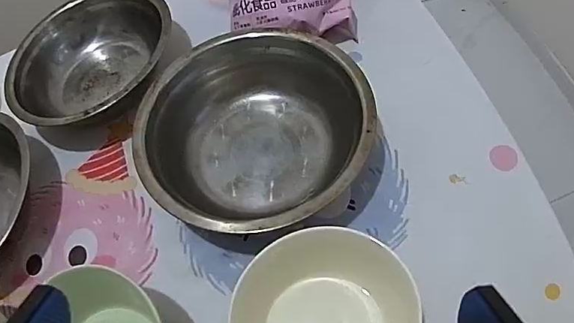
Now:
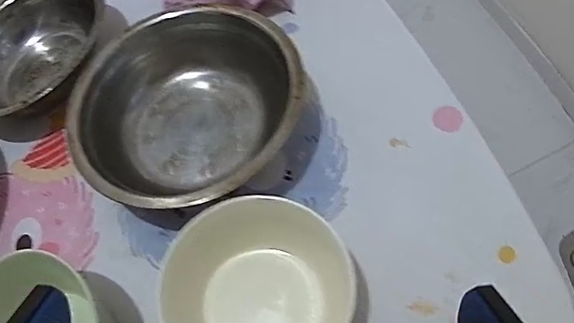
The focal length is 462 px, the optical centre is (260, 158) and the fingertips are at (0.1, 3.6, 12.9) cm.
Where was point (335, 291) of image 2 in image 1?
[397, 321]
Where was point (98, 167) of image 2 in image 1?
[164, 185]
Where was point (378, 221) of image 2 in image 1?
[436, 254]
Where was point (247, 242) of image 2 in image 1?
[314, 270]
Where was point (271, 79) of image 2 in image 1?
[341, 109]
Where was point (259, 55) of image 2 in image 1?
[330, 85]
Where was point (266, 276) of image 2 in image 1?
[330, 303]
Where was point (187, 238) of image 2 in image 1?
[259, 264]
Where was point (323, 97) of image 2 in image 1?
[385, 129]
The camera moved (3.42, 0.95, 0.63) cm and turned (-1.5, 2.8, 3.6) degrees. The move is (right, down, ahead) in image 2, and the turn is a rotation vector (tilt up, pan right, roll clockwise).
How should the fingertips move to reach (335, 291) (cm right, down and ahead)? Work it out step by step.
Same point in image 1: (397, 321)
Lens distortion: too large to triangulate
Depth ≈ 26.7 cm
Right of the camera ≈ 4.5 cm
Down from the camera ≈ 8.0 cm
Offset = (right, down, depth) − fingertips = (4.5, 8.0, 26.7) − (0.1, 3.6, 12.9) = (4.4, 4.4, 13.8) cm
Between the fingers? no
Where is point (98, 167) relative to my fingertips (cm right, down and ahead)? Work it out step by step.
Same point in image 1: (164, 185)
Lens distortion: too large to triangulate
Depth ≈ 31.8 cm
Right of the camera ≈ -11.7 cm
Down from the camera ≈ 0.7 cm
Offset = (right, down, depth) − fingertips = (-11.7, 0.7, 31.8) − (0.1, 3.6, 12.9) = (-11.8, -2.9, 18.9) cm
Between the fingers? no
